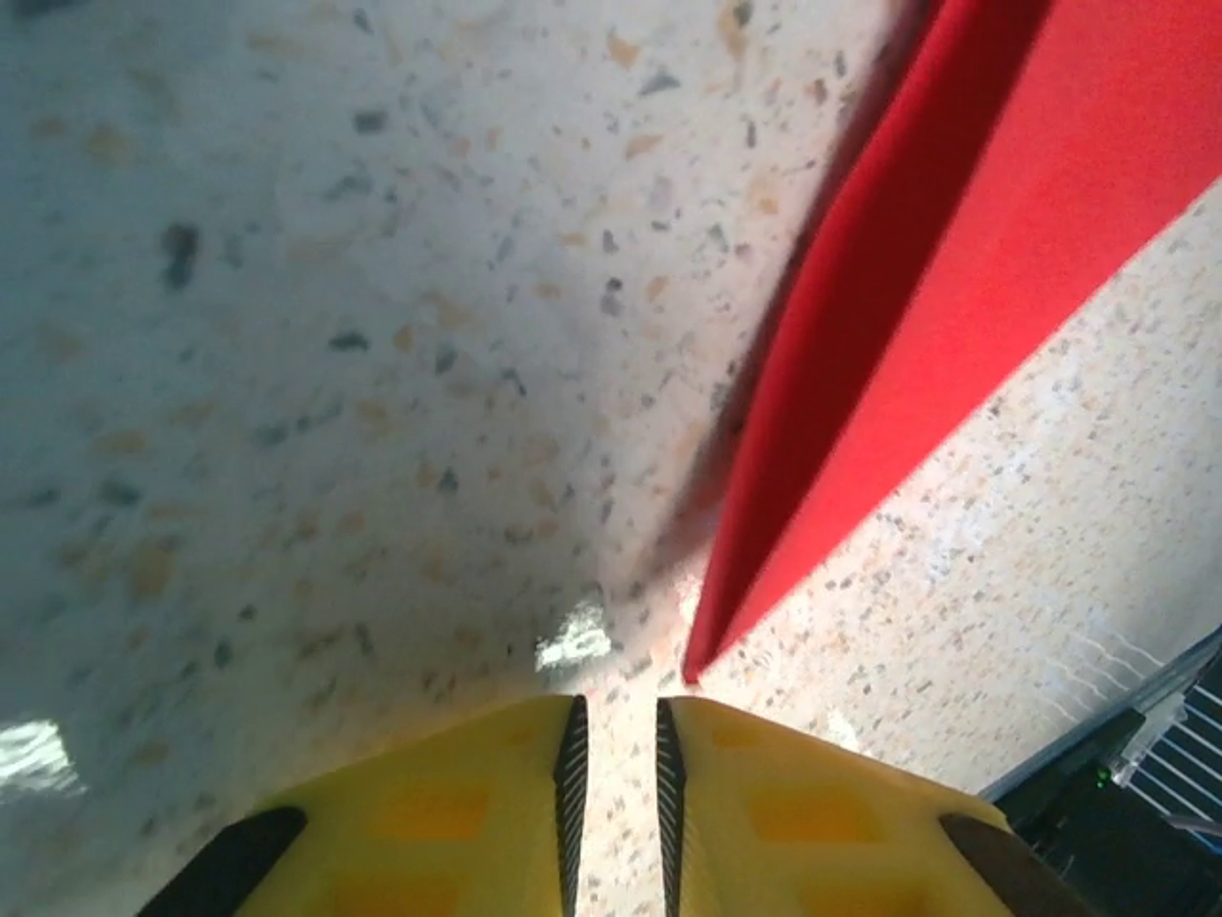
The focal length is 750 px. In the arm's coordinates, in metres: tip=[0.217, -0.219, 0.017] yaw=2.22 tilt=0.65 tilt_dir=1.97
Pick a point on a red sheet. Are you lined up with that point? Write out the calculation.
Red sheet: pixel (1051, 128)
Where the gripper would land if lowered vertically: (584, 686)
Gap right in the picture: about 0.069 m
Gap up in the picture: about 0.062 m
Picture right, in the arm's axes = (cos(yaw), sin(yaw)) = (cos(2.22), sin(2.22)) = (-0.605, 0.797)
Picture up, in the arm's axes = (-sin(yaw), cos(yaw)) = (-0.797, -0.605)
Move = gap right * picture right + gap up * picture up = 0.069 * (-0.605, 0.797) + 0.062 * (-0.797, -0.605) = (-0.091, 0.017) m
New position = tip + move = (0.217, -0.219) + (-0.091, 0.017) = (0.126, -0.202) m
Distance to move = sqrt((-0.091)^2 + 0.017^2) = 0.093 m
Lined up (within 0.02 m)? 0.093 >= 0.02, so no
